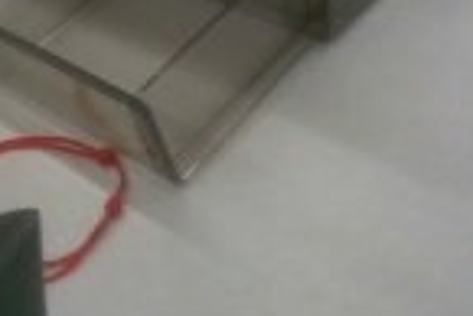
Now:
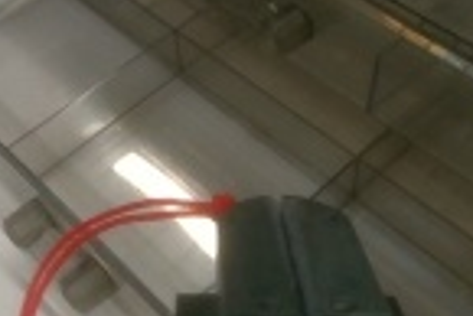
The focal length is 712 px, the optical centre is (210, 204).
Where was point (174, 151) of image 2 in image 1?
out of view
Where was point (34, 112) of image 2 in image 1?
out of view
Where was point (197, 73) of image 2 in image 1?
out of view
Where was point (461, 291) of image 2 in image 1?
out of view
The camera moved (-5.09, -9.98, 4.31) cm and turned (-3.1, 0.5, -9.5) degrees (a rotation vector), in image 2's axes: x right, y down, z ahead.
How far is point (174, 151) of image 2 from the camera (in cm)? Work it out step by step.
In image 1: out of view, so can't triangulate
Depth by eye ≈ 21.6 cm
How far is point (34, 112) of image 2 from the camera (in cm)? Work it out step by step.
In image 1: out of view, so can't triangulate
Depth by eye ≈ 23.1 cm
